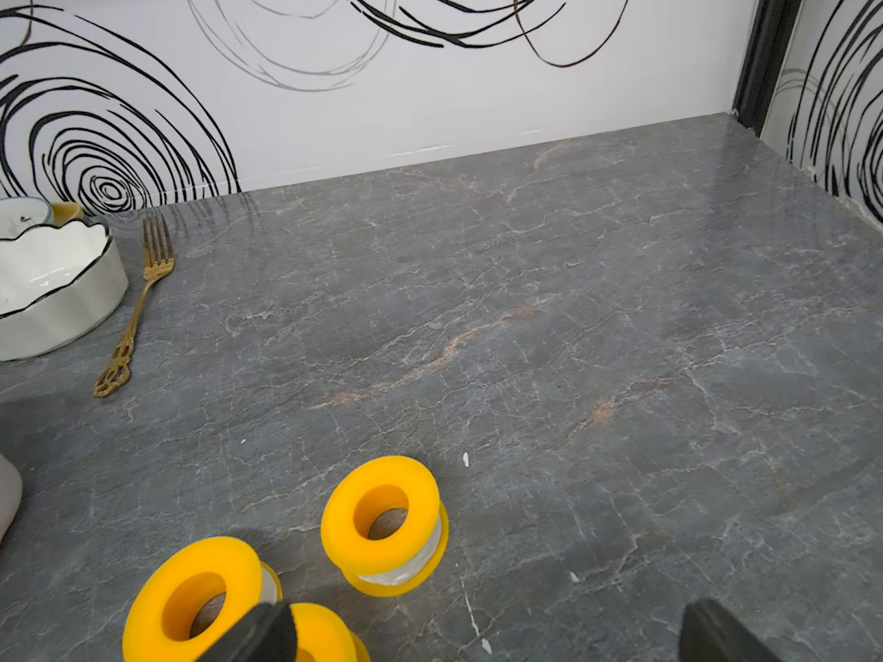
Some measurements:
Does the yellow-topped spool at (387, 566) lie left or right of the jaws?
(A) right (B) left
B

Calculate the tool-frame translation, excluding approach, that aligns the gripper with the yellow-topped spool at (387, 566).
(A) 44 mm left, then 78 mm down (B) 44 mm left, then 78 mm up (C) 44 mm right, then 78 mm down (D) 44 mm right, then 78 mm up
A

